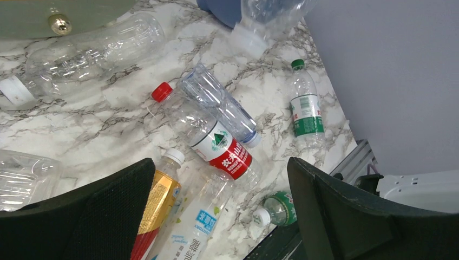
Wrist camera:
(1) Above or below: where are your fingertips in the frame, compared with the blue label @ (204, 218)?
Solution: Above.
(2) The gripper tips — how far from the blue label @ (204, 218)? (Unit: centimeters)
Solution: Roughly 20.7 cm.
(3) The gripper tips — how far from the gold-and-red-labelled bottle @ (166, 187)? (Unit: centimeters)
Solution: Roughly 18.2 cm.
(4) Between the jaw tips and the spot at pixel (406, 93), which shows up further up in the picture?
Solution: The spot at pixel (406, 93).
